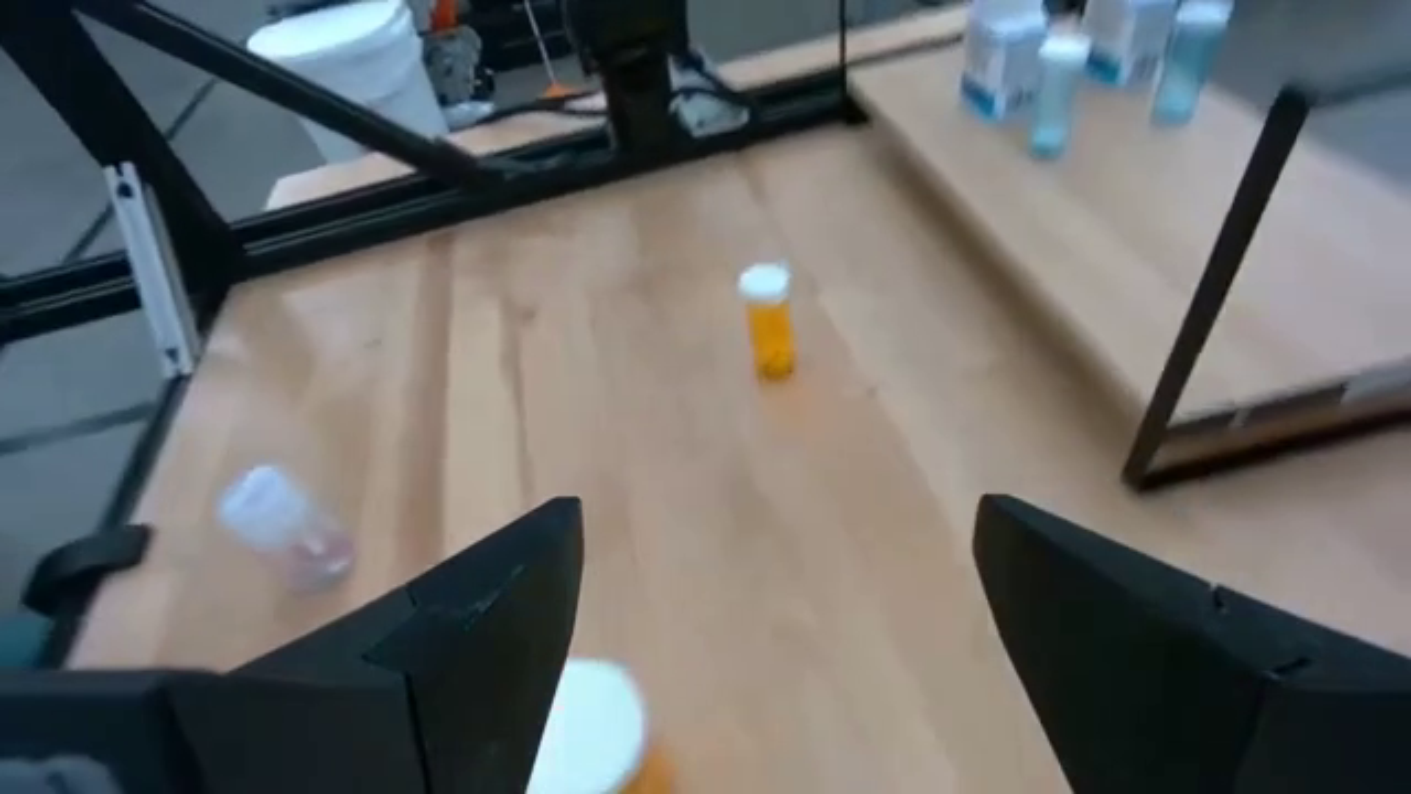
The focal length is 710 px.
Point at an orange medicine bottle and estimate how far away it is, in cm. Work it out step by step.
Position in the image: (766, 276)
Opposite edges: (763, 263), (770, 377)
Size in the image = √((770 − 763)² + (377 − 263)²) = 114 px
Real size ≈ 6.4 cm
Distance = focal length × real size / size in the image = 710 × 6.4 / 114 = 39.9 cm
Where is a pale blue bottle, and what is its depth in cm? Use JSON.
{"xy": [1182, 51], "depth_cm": 41.2}
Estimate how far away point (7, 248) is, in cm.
251.5
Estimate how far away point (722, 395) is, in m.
0.397
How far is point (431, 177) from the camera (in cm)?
55.2
